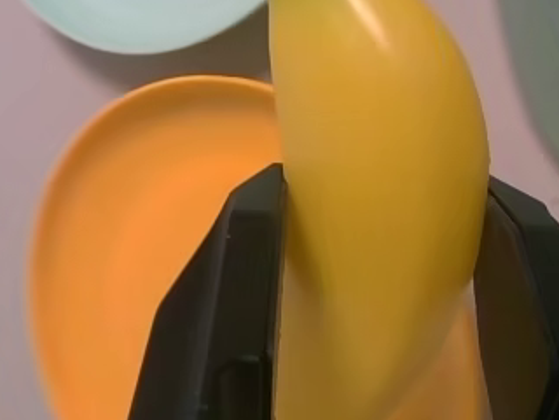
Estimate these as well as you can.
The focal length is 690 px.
how far between the banana located at (372, 189) and the spot at pixel (55, 65)
Answer:
23.9 centimetres
I want the one farther from the camera, the banana located at (372, 189) or the spot at pixel (219, 189).
Answer:
the spot at pixel (219, 189)
I want to know how far the spot at pixel (278, 21) is from the camera.
Answer:
12.0 centimetres
depth of the spot at pixel (489, 34)
Answer:
20.4 centimetres
